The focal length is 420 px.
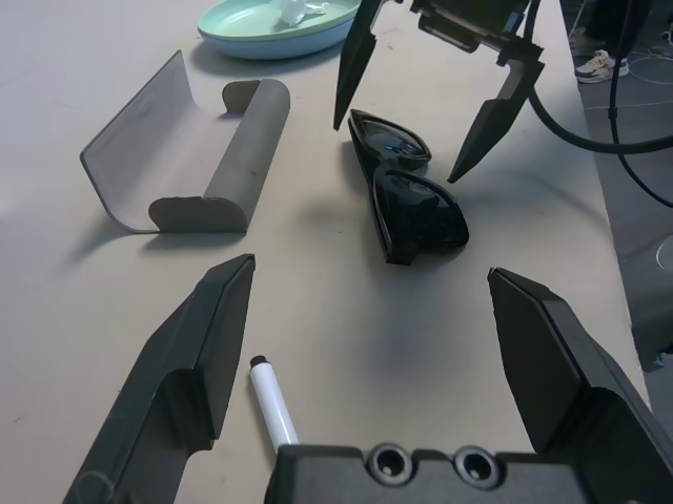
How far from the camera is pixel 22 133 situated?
0.356 meters

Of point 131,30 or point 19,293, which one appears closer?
point 19,293

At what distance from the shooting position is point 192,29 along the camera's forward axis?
0.512m

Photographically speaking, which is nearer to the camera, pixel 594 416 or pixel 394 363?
pixel 594 416

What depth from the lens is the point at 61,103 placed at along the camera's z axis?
394mm

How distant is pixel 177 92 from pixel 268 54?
128 millimetres

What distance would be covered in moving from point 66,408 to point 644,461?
200 millimetres

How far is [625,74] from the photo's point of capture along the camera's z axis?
5.339 ft

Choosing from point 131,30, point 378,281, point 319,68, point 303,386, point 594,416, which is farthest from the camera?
point 131,30

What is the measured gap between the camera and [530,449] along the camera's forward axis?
0.484 feet

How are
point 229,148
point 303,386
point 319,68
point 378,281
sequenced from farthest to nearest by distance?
point 319,68 > point 229,148 > point 378,281 > point 303,386

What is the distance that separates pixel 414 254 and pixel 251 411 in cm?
10.1

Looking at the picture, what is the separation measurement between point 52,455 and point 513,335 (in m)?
0.177

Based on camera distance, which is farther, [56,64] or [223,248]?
[56,64]

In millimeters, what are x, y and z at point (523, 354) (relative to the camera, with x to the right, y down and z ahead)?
(46, 25, 101)

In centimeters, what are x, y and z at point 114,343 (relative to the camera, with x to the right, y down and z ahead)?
(-10.5, 4.3, 19.6)

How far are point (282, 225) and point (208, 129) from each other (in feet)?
0.455

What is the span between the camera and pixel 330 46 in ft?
1.422

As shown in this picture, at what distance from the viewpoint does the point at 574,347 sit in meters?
0.084

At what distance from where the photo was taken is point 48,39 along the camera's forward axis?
53.5 centimetres

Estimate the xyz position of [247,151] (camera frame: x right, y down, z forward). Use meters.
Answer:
(-0.054, -0.064, 0.260)

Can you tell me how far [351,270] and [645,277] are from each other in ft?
0.891

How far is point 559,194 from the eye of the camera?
0.789 feet
